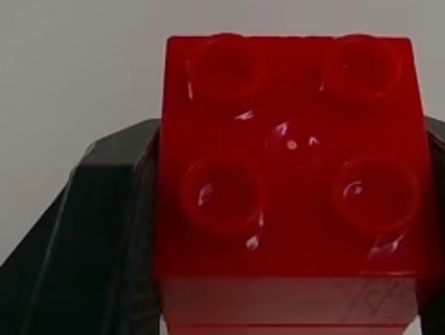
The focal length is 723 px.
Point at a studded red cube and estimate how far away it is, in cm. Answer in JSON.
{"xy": [296, 191], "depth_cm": 8.1}
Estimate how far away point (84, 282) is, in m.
0.062
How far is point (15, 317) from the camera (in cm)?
6.2
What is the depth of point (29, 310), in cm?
6.1
